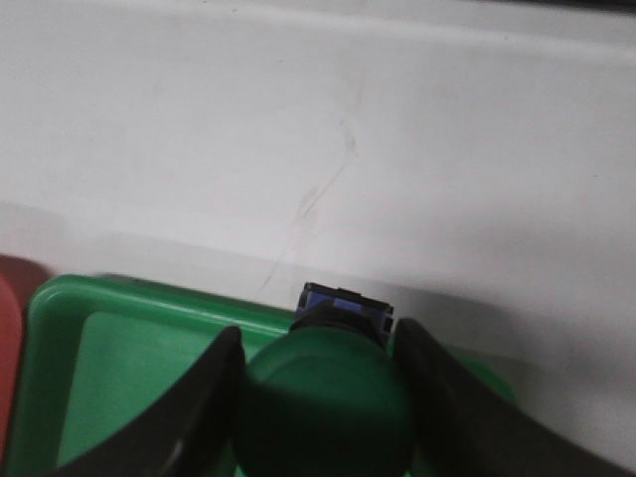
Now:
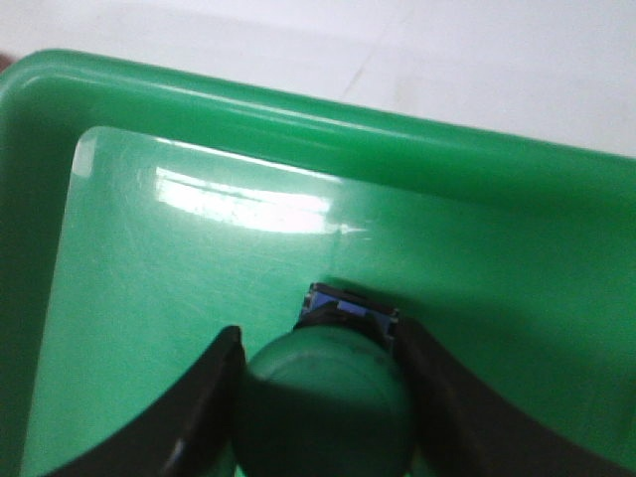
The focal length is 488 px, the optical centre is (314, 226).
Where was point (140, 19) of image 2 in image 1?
[127, 242]
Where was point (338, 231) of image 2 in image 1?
hidden
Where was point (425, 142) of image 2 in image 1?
hidden
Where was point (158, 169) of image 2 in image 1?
[136, 340]
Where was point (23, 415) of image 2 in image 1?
out of view
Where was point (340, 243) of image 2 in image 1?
hidden
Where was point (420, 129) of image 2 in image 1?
hidden
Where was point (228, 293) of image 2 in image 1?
hidden
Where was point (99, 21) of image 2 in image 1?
[101, 242]
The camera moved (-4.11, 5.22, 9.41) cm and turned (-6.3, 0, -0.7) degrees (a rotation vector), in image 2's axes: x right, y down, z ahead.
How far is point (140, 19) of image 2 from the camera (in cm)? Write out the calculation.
Same point in image 1: (127, 242)
Lens distortion: small
With the camera's turn undone = (127, 242) rotated by (6.3, 0, 0.7) degrees = (127, 186)
Parallax in y = 186 - 19 = 167 px
Pixels from centre = 186 - 226 = -40 px
Depth = (focal length * move down - pixels from centre * move ahead) / parallax = (488 * 5.22 - (-40) * 9.41) / 167 = (2547.36 - (-376.4)) / 167 = 2923.76 / 167 = 17.5 cm
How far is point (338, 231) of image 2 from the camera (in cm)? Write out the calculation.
Same point in image 1: hidden, so can't triangulate
Depth by eye: about 17.5 cm
